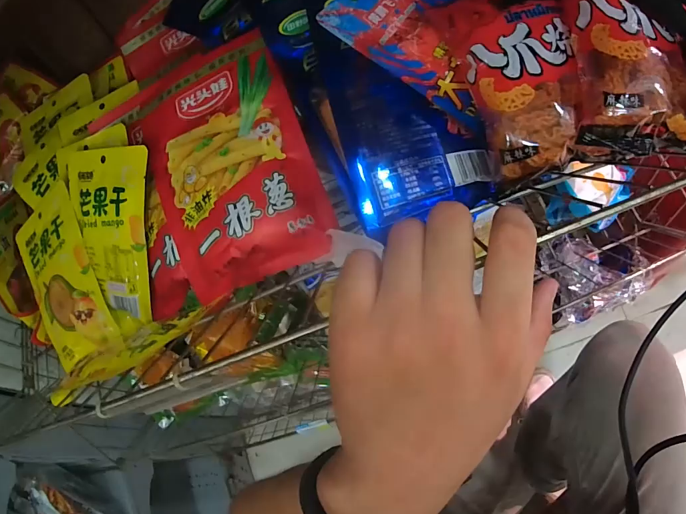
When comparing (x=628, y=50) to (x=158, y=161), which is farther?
(x=158, y=161)

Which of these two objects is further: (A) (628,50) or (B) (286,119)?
(B) (286,119)

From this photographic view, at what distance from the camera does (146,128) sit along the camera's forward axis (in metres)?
0.353

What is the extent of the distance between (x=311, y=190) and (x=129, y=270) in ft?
0.620

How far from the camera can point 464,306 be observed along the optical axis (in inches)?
6.21

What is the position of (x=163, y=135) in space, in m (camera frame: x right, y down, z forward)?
(-0.171, -0.108, 0.341)

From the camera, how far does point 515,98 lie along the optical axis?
0.238 metres

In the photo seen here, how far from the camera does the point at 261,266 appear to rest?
327mm

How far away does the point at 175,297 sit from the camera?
0.352 meters

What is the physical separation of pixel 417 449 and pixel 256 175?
0.244 meters

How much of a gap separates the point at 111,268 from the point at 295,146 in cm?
21.2

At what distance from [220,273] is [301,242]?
71mm

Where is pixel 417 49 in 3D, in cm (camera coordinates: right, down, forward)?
(5.0, -16.3, 28.9)

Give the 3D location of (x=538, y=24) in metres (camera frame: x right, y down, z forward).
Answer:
(0.125, -0.166, 0.230)

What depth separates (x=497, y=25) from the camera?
0.242 m

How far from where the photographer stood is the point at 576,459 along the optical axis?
1.194ft

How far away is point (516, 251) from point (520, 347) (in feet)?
0.131

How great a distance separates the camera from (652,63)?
0.195 metres

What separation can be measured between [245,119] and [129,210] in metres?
0.131

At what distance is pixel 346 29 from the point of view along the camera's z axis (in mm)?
267
